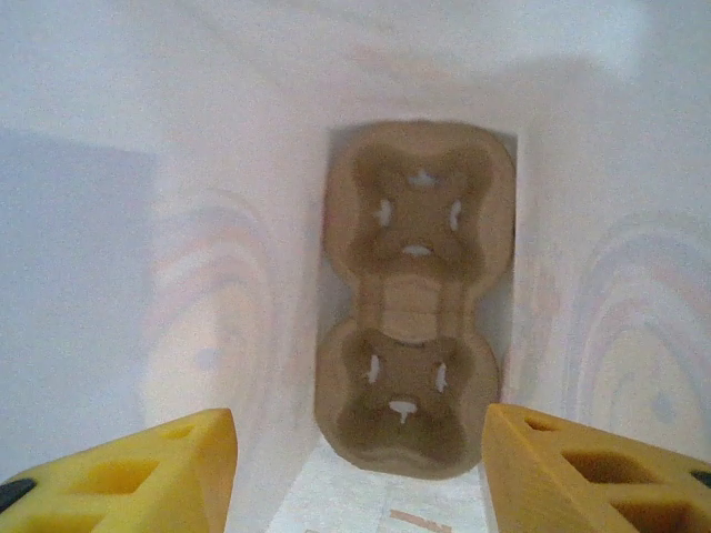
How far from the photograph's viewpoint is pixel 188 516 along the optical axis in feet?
0.228

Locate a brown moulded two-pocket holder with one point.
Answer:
(411, 322)

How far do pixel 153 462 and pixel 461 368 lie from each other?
0.749ft

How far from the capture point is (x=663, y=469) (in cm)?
6.4

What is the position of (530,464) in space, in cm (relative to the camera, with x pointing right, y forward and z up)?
(2.9, 7.0, -3.2)

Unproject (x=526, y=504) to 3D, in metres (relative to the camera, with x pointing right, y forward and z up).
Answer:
(0.029, 0.073, -0.040)

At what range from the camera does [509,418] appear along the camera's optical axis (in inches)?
3.22

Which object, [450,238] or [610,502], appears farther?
[450,238]

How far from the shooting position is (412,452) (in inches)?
10.90

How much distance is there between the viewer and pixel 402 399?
0.302 m

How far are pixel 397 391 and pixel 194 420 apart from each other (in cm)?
23.4

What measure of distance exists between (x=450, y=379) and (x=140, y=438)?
0.236 metres

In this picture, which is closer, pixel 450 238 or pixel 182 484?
pixel 182 484

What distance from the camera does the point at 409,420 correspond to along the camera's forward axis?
0.973 ft

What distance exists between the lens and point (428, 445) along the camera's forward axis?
28.0 centimetres

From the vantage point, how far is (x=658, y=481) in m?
0.061

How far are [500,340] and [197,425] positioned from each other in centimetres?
23.3
